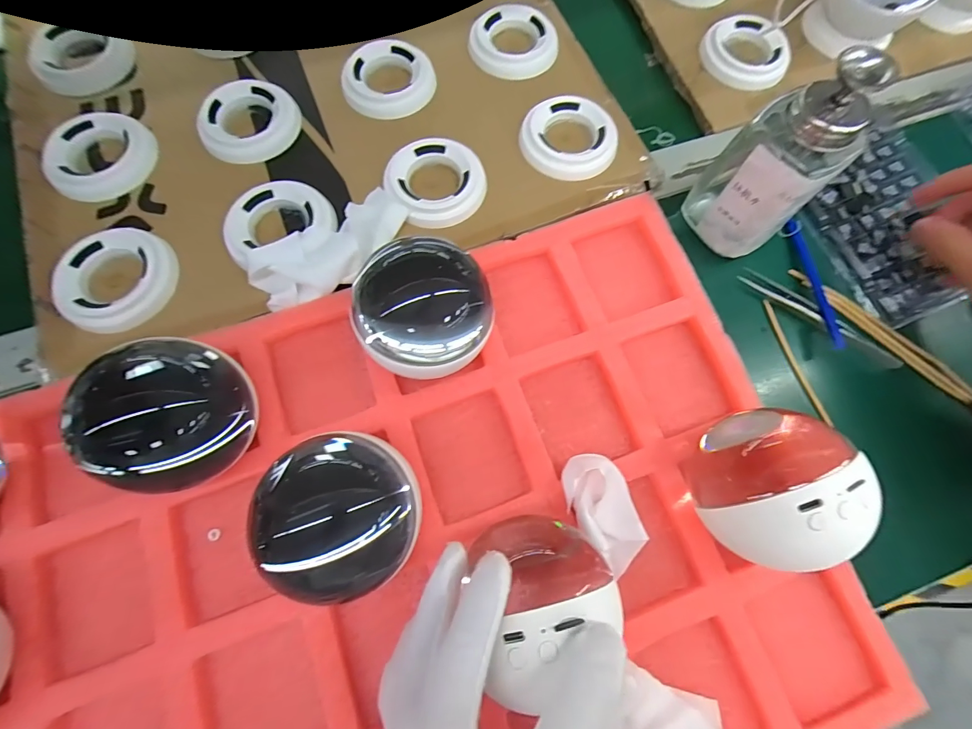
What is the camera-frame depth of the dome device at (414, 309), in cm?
23.1
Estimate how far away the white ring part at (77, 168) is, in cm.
29.7
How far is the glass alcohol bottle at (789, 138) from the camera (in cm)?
25.2
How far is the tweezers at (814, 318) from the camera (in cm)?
29.0
